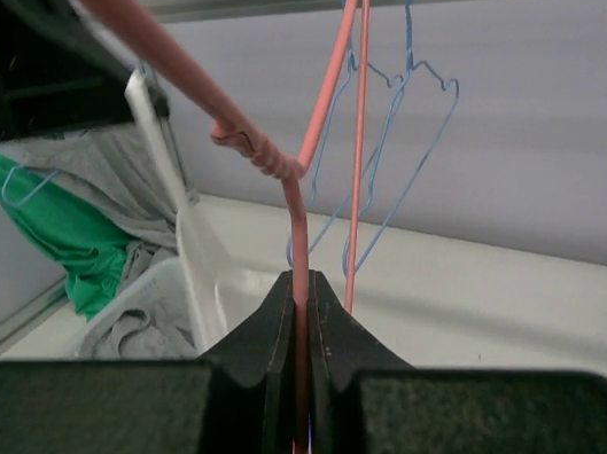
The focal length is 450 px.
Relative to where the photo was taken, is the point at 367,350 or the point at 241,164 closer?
the point at 367,350

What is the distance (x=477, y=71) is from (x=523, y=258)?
13.76 inches

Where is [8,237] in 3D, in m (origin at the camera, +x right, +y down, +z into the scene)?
(-0.581, 0.021, 0.877)

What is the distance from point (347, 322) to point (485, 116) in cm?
77.2

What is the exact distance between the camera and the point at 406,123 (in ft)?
2.788

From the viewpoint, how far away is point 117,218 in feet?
2.675

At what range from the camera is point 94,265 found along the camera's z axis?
2.660 feet

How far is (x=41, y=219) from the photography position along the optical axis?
722mm

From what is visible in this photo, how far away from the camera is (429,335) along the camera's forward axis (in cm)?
69.6

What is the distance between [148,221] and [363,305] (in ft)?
1.422

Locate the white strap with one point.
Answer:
(184, 231)

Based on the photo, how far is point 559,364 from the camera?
2.044 feet

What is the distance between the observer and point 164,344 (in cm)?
58.8

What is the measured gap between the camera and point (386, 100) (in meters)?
0.844

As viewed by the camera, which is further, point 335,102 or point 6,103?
point 335,102

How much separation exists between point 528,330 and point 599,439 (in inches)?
29.13

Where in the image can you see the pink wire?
(302, 226)

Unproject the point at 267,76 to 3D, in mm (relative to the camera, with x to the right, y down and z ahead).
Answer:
(-74, -316, 938)

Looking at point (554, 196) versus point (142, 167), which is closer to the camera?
point (554, 196)
